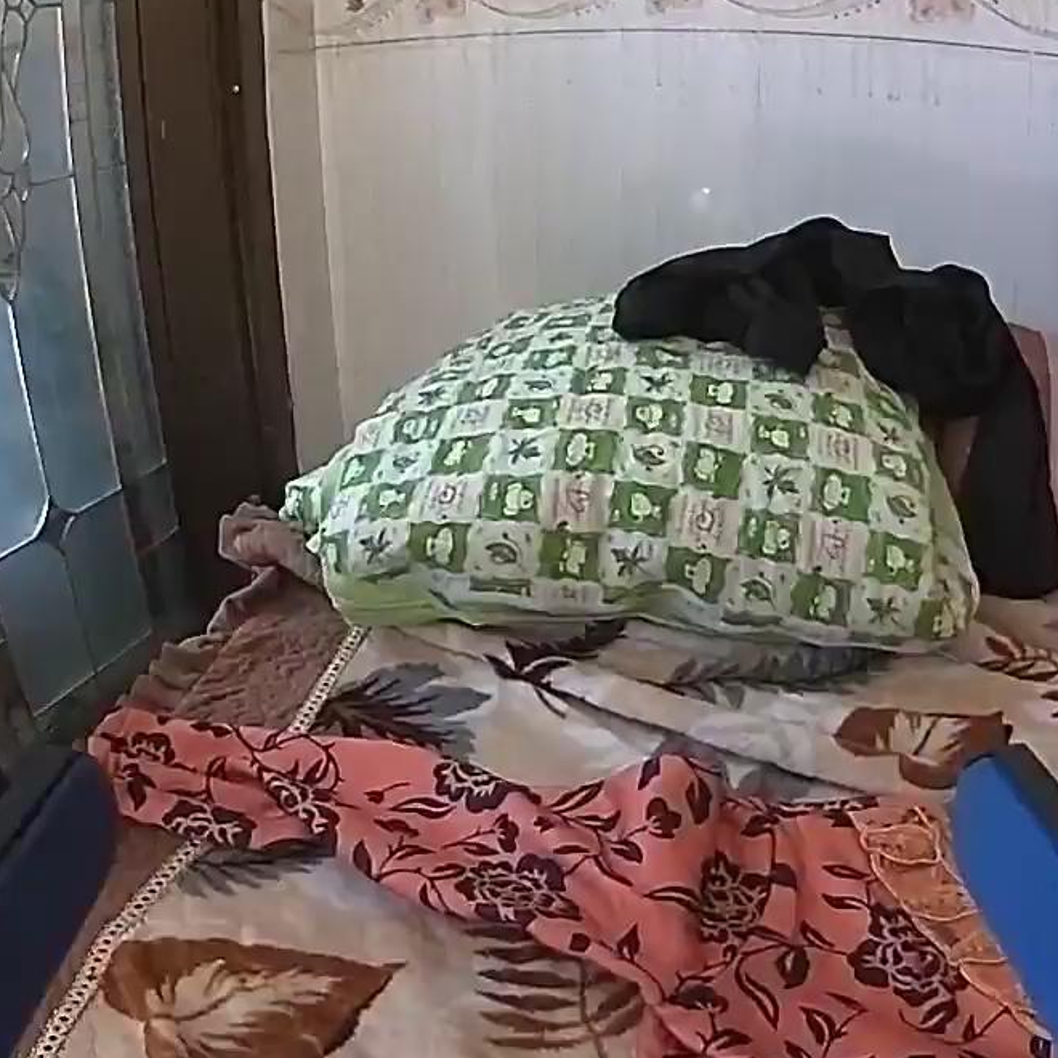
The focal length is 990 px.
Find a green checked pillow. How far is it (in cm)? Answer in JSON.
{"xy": [565, 470], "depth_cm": 71.6}
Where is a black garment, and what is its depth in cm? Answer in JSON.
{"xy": [930, 332], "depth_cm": 78.3}
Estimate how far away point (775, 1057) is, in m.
0.41
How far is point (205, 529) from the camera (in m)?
1.24
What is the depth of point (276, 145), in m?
1.20
